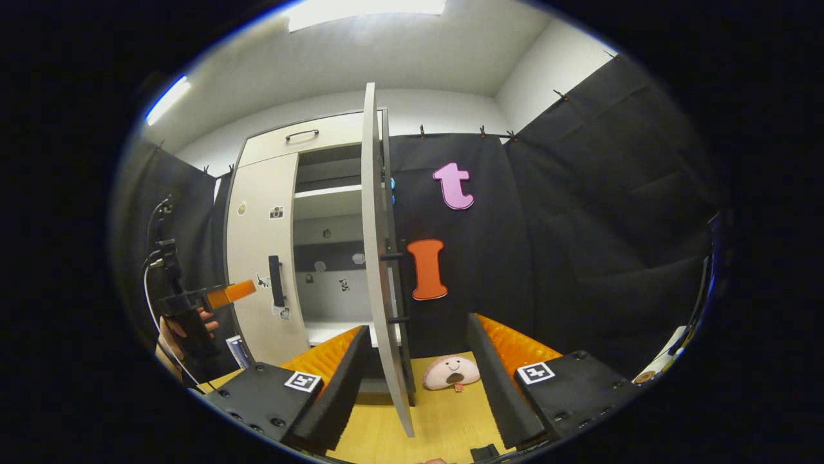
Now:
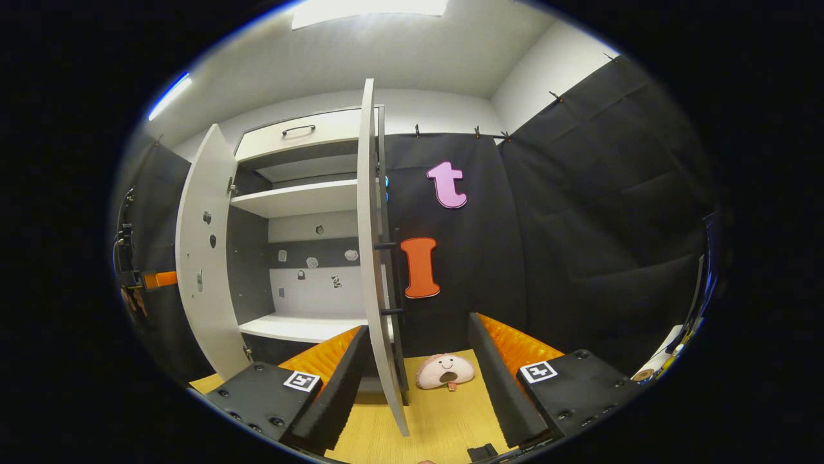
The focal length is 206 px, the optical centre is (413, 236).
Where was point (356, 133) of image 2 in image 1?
[359, 138]
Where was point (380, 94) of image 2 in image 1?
[383, 95]
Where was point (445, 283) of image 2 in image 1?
[452, 284]
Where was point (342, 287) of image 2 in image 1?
[350, 290]
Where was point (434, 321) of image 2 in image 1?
[442, 323]
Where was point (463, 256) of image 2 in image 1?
[471, 257]
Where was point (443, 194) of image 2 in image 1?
[449, 195]
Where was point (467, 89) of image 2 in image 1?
[471, 88]
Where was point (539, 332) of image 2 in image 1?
[541, 333]
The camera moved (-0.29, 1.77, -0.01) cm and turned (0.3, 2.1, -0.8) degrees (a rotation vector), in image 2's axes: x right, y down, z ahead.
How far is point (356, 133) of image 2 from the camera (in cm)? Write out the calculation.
In image 1: (359, 138)
Lens distortion: too large to triangulate
Depth ≈ 54.7 cm
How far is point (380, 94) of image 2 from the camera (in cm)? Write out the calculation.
In image 1: (383, 95)
Lens distortion: too large to triangulate
Depth ≈ 192.6 cm
